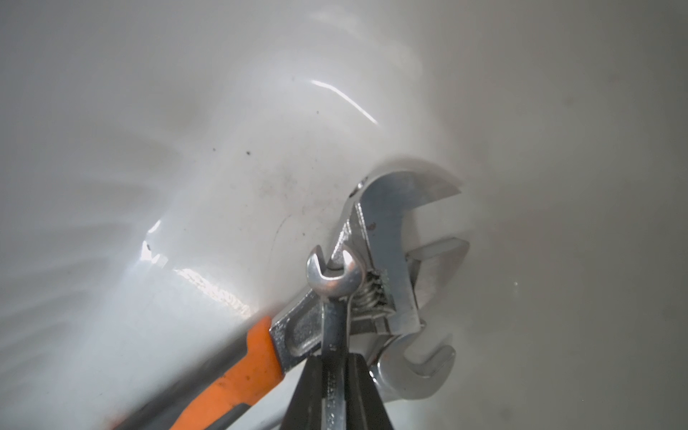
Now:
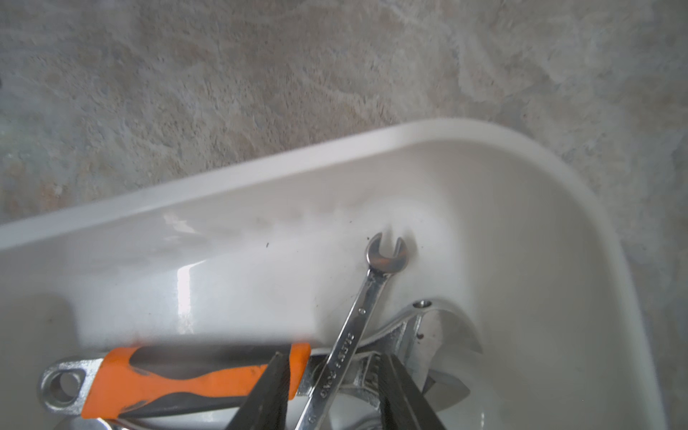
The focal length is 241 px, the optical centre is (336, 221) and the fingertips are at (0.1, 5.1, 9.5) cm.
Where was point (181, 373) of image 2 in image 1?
[159, 428]
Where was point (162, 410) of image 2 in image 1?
out of view
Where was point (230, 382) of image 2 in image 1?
[208, 408]
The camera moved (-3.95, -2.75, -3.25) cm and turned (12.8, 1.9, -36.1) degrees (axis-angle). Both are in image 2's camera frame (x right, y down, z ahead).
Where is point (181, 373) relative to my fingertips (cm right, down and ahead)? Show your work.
Match in image 1: (159, 428)
Lens distortion: small
Without the rotation = (159, 428) rotated by (-12.8, -1.9, 36.1) degrees = (-16, 351)
Parallax in x = -16 - 181 = -197 px
Pixels from centre = -16 - 336 = -352 px
Depth = (focal length * move right - pixels from centre * move ahead) / parallax = (241 * (-3.95) - (-352) * (-3.25)) / (-197) = (-951.95 - 1144) / (-197) = -2095.95 / (-197) = 10.6 cm
Right of the camera ~ -6.8 cm
Down from the camera ~ 6.2 cm
From the fingertips = (right, down, depth) - fingertips = (-6.8, 6.2, 10.6) - (0.1, 5.1, 9.5) = (-6.9, 1.1, 1.1) cm
Would the fingertips close on that exact spot? no
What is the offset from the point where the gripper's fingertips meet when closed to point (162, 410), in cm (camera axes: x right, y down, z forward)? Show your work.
Match in image 1: out of view, so can't triangulate
Depth ~ 10.5 cm
Right of the camera ~ -7.6 cm
Down from the camera ~ 7.7 cm
From the fingertips = (right, down, depth) - fingertips = (-7.6, 7.7, 10.5) - (0.1, 5.1, 9.5) = (-7.7, 2.6, 1.0) cm
Would the fingertips close on that exact spot? no
